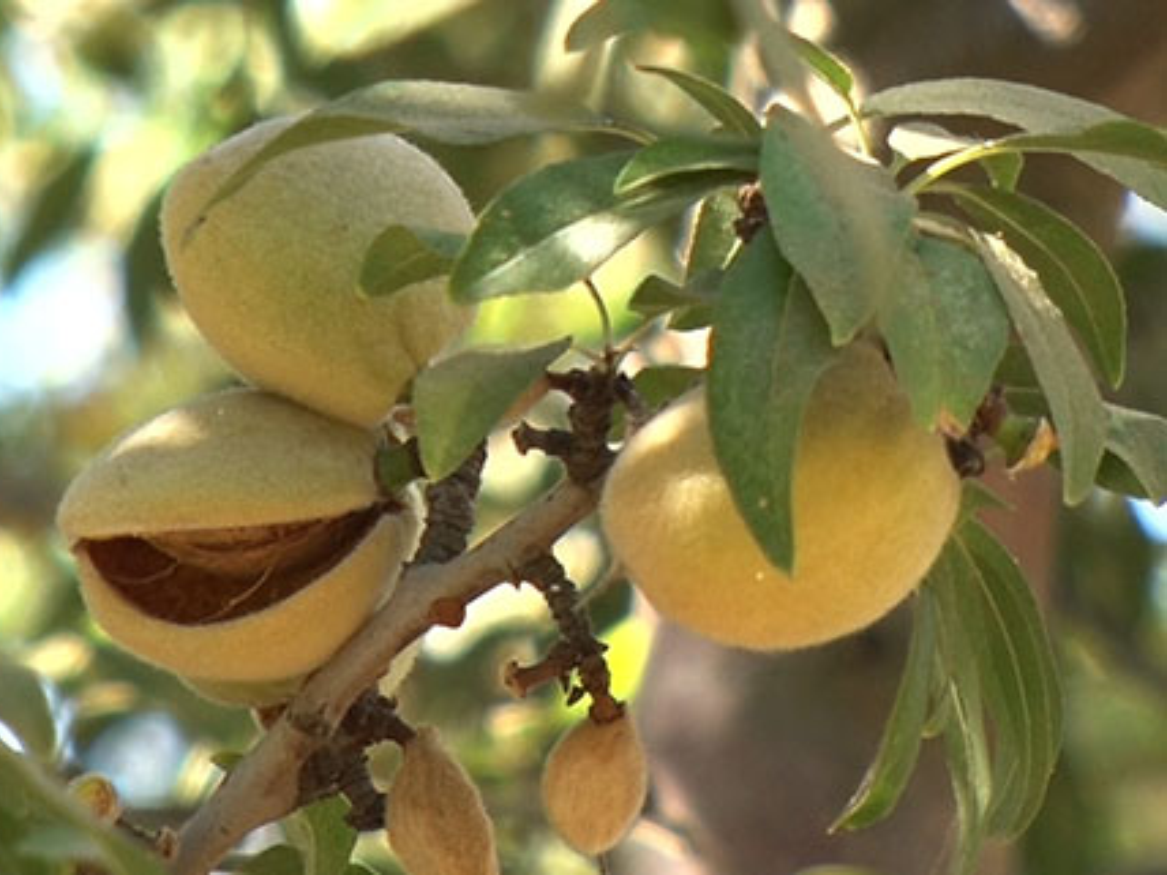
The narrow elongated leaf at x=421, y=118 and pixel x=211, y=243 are 42 millimetres apart.
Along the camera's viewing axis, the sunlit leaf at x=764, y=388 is 494 millimetres out.
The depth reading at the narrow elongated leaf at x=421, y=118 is 529 millimetres.
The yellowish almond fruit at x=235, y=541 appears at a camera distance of 557 millimetres.
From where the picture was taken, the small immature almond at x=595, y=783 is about 545 millimetres away.
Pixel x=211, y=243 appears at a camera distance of 560 millimetres.
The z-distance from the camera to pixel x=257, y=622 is 543 millimetres.
